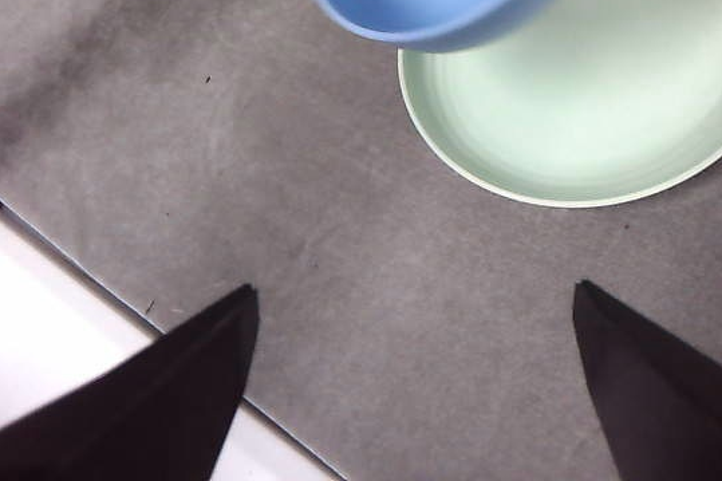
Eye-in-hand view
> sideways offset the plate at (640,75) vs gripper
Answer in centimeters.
right: 11.9 centimetres
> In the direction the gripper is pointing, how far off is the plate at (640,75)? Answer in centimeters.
about 21.1 centimetres
